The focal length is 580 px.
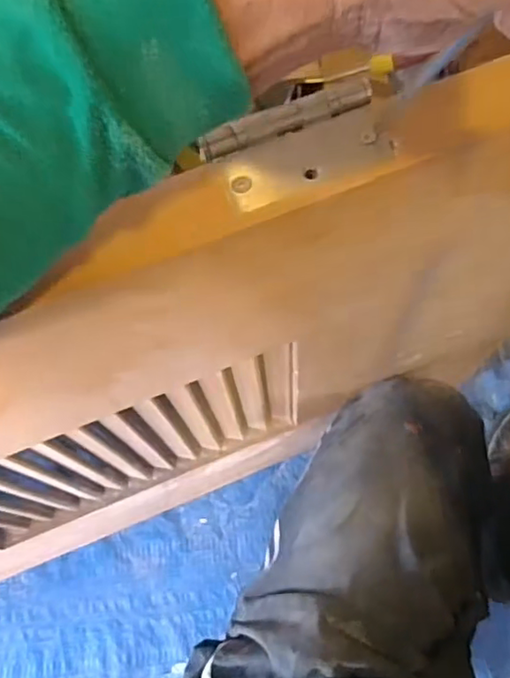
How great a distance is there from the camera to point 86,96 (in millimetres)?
178

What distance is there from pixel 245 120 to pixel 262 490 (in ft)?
2.059

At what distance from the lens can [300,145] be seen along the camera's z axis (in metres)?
0.311

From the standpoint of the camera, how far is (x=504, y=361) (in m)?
0.886

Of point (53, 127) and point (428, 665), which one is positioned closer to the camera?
point (53, 127)

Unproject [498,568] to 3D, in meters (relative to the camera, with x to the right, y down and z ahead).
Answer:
(0.304, 0.288, 0.695)

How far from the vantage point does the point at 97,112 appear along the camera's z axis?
0.593 ft

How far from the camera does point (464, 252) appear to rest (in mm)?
436

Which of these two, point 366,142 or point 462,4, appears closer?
point 462,4

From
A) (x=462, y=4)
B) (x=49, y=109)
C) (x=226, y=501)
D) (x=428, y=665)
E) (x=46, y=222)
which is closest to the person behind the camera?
(x=462, y=4)

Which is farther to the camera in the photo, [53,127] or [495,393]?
[495,393]

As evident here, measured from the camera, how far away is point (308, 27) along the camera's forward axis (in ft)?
0.576

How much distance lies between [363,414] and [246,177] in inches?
14.71

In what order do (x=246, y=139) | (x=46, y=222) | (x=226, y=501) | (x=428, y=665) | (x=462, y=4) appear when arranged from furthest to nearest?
(x=226, y=501) > (x=428, y=665) > (x=246, y=139) > (x=46, y=222) > (x=462, y=4)

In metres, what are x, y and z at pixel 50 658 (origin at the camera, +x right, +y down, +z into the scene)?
(-0.285, 0.448, 0.793)

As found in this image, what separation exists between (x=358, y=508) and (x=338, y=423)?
0.441ft

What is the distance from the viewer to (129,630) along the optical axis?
2.638ft

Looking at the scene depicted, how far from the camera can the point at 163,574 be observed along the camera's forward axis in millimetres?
823

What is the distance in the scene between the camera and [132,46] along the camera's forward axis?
173 mm

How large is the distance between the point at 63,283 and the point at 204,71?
0.477 feet

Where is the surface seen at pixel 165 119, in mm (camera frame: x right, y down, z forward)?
(-28, -70, 194)

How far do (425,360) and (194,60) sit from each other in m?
0.517

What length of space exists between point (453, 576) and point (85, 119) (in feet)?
1.637
